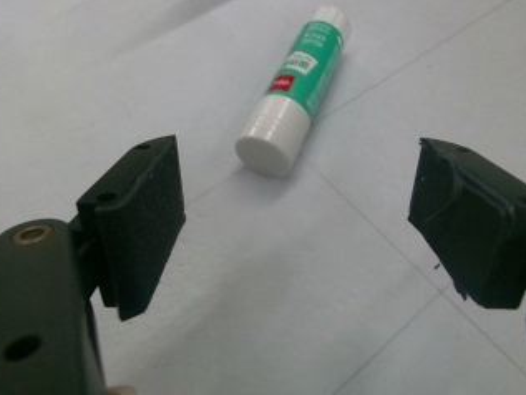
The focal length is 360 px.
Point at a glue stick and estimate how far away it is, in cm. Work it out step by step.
Location: (267, 146)
Opposite edges: (274, 78), (318, 101)
Size in pixels = sqrt((318 - 274)**2 + (101 - 78)**2) = 50 px
Actual size ~ 2.2 cm
Distance from the camera = focal length * actual size / size in pixels = 360 * 2.2 / 50 = 15.8 cm
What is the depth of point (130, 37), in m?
0.216
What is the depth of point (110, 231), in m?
0.076
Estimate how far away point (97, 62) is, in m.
0.205
